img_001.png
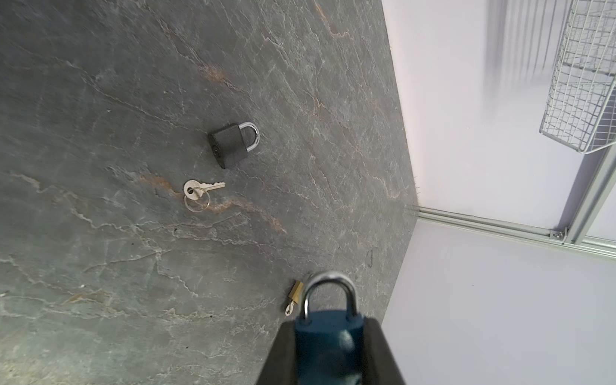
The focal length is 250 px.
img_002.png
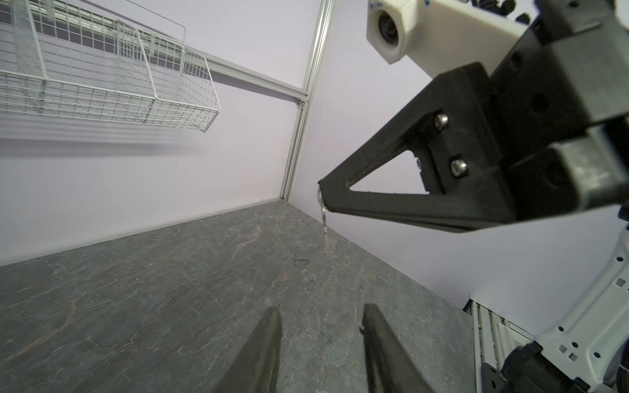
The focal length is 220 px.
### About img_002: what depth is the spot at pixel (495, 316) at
601 millimetres.

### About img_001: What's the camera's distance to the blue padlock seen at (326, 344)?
78 millimetres.

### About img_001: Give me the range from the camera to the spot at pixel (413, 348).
649 millimetres.

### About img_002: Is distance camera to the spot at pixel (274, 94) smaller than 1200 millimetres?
Yes.

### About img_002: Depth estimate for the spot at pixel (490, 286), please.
614 millimetres.

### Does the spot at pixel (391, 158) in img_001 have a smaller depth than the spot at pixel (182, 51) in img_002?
No.

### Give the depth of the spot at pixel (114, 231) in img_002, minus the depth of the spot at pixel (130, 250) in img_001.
292 millimetres.

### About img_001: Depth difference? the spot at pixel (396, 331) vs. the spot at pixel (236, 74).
442 millimetres.

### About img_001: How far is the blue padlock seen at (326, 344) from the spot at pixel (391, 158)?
542 millimetres.

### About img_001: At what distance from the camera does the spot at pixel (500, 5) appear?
395 millimetres.

